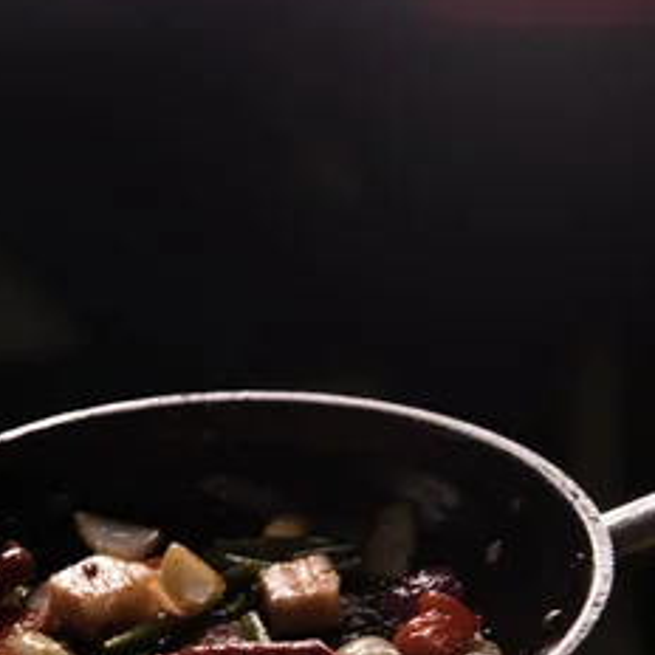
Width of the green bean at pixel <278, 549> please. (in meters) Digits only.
0.008
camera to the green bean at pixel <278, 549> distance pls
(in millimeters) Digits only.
986
